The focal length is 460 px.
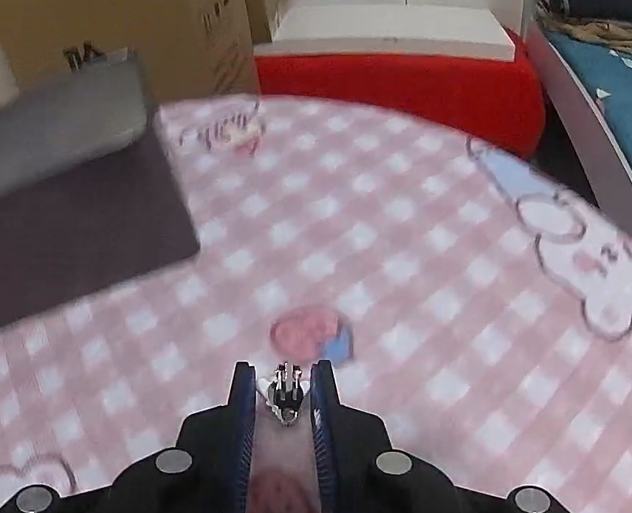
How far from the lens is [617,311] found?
0.16m

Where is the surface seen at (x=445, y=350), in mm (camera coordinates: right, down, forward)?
(48, 34, 160)

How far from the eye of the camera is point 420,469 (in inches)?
2.94

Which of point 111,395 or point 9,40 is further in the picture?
point 9,40

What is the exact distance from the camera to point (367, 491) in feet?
0.24

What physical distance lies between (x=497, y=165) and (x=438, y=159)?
0.03 metres

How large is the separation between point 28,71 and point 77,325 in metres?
0.88

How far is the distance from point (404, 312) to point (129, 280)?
0.389 ft

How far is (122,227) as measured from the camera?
17.1 centimetres

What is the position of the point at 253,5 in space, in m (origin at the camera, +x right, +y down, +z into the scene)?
(-0.147, -0.631, 1.016)

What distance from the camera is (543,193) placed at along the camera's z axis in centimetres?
20.8

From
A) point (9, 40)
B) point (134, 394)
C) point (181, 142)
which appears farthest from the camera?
point (9, 40)

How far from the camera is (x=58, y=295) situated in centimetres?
18.0

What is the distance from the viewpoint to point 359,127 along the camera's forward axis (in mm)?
253

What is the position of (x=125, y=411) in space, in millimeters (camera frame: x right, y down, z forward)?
(-70, 58, 152)

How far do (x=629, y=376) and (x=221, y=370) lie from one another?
0.16m

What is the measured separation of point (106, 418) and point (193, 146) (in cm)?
16.5

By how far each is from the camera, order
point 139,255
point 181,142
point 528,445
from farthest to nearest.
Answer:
point 181,142 > point 139,255 > point 528,445

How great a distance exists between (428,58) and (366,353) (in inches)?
42.23

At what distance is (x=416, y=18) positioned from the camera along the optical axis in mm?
1151

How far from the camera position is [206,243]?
8.05 inches

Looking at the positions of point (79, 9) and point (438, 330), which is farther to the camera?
point (79, 9)

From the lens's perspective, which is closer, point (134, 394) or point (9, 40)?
point (134, 394)
